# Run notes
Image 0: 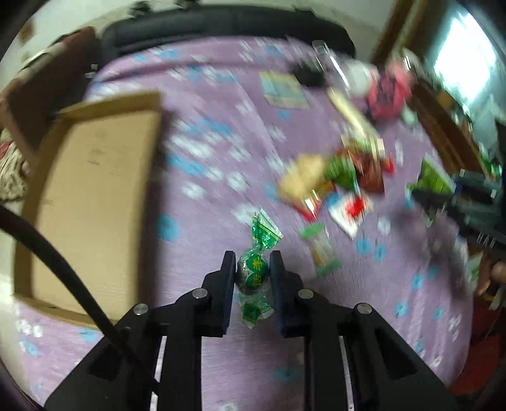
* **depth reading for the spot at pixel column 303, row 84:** 13.6 inches
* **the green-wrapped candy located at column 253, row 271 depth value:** 4.1 inches
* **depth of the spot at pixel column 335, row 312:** 2.7 inches
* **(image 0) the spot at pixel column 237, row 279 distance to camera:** 4.3 inches
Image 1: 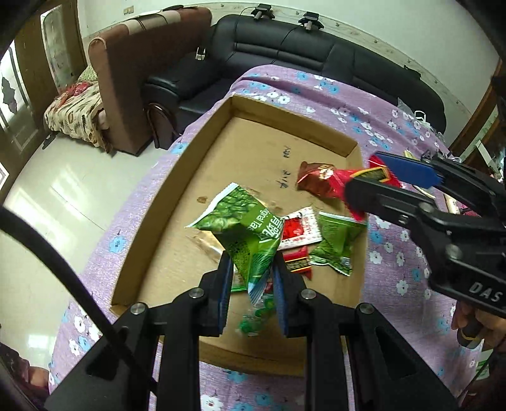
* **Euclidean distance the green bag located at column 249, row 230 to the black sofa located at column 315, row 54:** 51.2 inches
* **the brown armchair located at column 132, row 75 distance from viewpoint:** 28.6 inches
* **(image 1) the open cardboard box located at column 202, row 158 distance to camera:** 9.0 inches
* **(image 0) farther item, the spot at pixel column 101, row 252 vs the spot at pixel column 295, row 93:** the spot at pixel column 295, row 93
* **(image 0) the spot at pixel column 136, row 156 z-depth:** 8.2 inches
